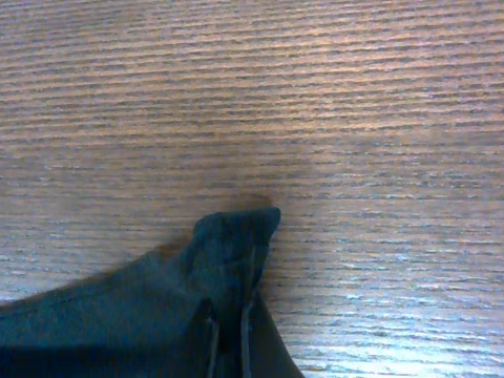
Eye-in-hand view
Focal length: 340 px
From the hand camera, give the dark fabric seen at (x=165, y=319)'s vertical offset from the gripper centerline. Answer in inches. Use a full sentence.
The up/down offset of the dark fabric seen at (x=165, y=319) from the tool axis, in the tool frame, is 0.3 inches down.
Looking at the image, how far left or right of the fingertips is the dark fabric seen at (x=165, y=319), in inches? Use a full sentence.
For the fingers to line up with the dark fabric seen at (x=165, y=319), the hand should shift 0.6 inches to the left.
